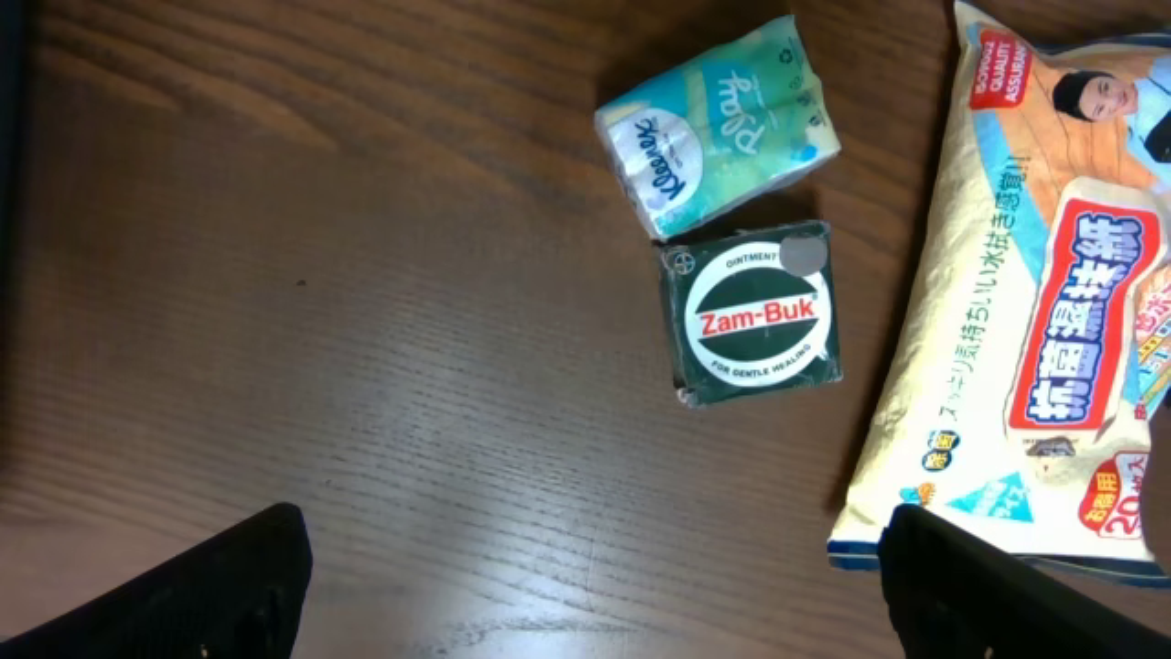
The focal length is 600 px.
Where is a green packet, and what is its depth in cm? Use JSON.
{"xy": [718, 130], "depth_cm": 20.3}
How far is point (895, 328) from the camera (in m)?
0.253
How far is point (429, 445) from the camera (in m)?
0.256
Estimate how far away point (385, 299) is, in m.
0.243
